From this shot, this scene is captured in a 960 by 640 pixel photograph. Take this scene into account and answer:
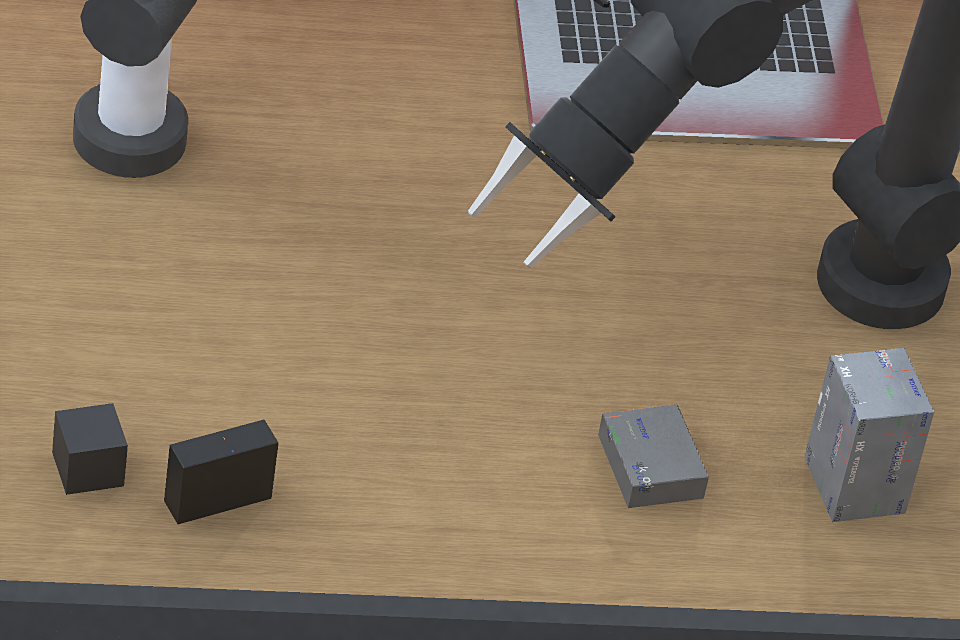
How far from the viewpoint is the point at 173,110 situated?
382.2cm

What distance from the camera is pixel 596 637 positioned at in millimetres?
3101

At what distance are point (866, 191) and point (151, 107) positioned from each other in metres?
0.644

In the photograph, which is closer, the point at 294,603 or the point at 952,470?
the point at 294,603

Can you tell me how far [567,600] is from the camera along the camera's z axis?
3500 millimetres

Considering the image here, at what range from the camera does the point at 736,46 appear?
3443mm

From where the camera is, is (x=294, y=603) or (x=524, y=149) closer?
(x=294, y=603)

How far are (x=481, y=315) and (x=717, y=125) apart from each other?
13.77 inches

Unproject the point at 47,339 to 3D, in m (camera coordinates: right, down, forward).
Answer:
(-0.375, 0.017, 3.643)

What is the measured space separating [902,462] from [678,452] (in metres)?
0.191

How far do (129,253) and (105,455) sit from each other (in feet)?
0.958

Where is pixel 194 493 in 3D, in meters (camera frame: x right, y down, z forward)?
(-0.237, 0.144, 3.488)

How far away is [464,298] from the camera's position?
3.743 meters

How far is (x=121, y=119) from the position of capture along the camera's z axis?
3.779m

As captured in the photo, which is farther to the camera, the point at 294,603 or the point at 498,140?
the point at 498,140

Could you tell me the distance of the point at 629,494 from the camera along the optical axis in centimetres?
357.5

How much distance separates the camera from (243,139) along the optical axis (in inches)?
151.89

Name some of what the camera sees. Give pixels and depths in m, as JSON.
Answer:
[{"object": "block", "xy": [89, 448], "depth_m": 3.488}]
